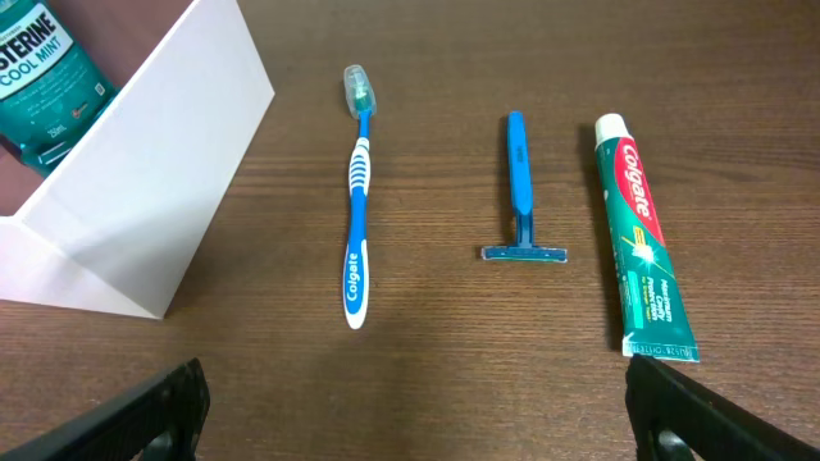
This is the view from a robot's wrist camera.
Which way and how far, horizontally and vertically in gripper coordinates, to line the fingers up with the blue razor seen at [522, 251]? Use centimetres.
In the tool frame, pointing the fingers straight at the blue razor seen at [522, 251] calls for a shift of 6.0 cm to the right and 3.0 cm down.

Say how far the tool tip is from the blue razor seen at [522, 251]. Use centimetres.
The blue razor seen at [522, 251] is 13.8 cm away.

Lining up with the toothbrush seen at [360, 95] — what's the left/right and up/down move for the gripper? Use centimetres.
3.3 cm to the left and 3.6 cm up should do it.

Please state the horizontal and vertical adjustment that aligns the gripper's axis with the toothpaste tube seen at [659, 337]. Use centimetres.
Aligning the claw with the toothpaste tube seen at [659, 337] in the tool frame takes 11.3 cm to the right and 5.0 cm down.

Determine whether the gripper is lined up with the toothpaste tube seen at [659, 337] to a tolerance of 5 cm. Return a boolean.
False

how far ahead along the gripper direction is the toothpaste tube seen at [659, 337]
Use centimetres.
Approximately 7.8 cm.

